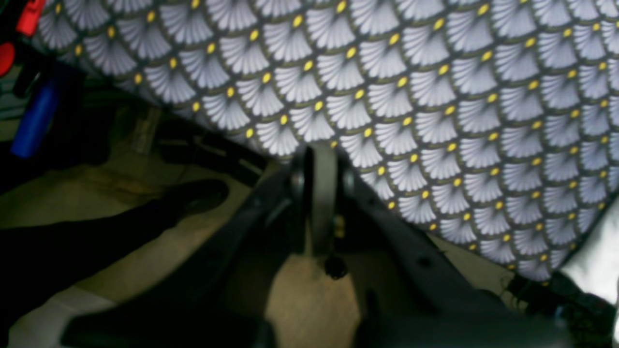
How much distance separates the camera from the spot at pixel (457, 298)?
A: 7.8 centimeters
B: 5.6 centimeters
B
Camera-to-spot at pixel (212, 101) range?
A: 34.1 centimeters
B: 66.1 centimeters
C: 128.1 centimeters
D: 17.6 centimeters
D
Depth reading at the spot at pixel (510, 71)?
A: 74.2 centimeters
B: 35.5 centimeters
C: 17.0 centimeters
C
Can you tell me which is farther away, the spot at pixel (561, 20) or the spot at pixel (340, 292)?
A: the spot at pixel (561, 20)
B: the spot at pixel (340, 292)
B
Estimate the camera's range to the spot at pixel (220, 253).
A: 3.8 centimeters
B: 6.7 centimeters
B
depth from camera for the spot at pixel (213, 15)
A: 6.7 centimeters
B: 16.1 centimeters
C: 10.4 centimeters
B
